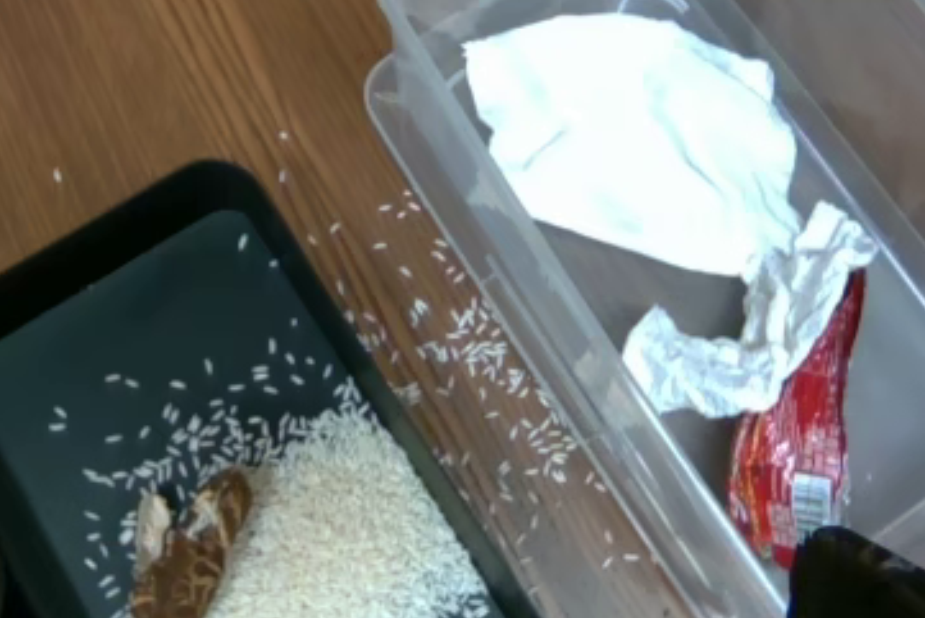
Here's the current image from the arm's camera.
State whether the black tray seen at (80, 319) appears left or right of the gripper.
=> left
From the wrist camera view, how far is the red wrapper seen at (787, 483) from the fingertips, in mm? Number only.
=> 317
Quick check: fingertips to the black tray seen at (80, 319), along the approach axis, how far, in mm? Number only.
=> 261
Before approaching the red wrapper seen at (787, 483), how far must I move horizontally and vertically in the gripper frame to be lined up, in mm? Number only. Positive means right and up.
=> (167, -169)
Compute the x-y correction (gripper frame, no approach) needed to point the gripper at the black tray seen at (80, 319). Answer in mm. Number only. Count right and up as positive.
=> (-147, -117)
